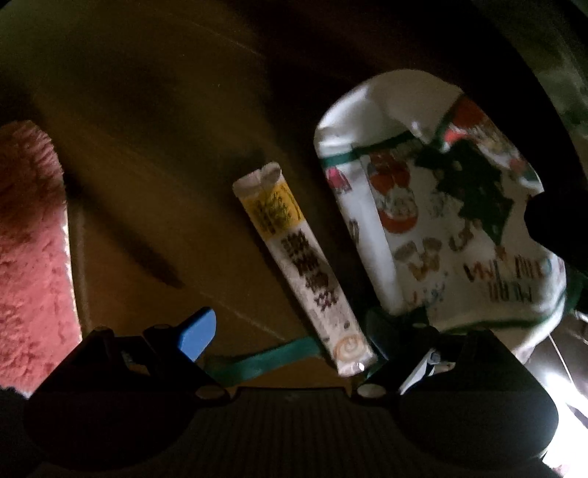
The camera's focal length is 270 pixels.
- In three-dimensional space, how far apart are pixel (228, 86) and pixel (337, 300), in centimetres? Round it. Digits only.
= 14
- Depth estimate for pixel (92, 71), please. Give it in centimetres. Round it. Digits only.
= 12
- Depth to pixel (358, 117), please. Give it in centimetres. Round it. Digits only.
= 13
